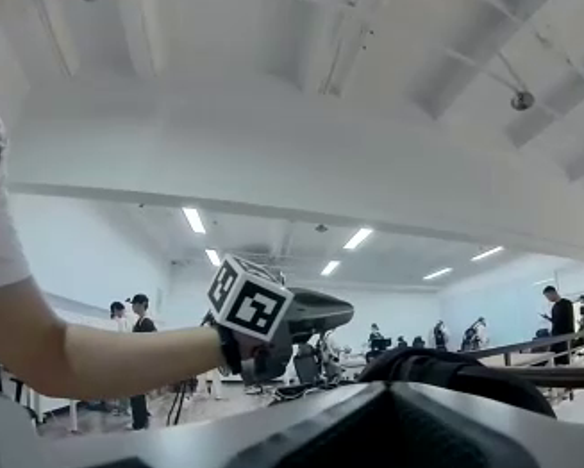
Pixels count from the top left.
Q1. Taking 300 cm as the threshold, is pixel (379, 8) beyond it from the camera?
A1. no

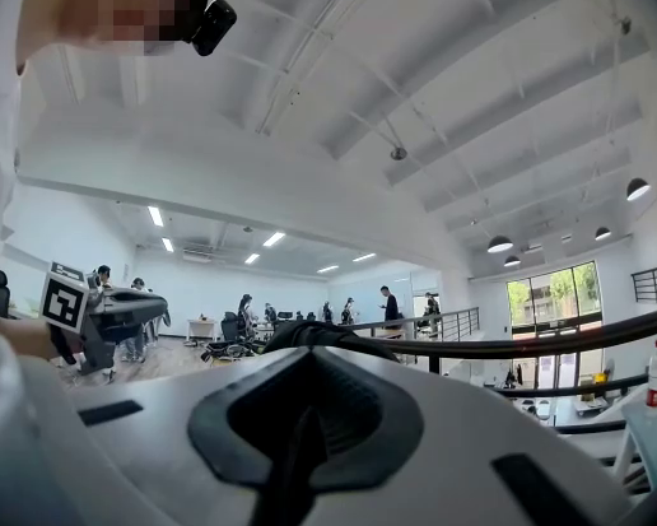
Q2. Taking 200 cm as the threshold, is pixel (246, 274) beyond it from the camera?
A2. yes

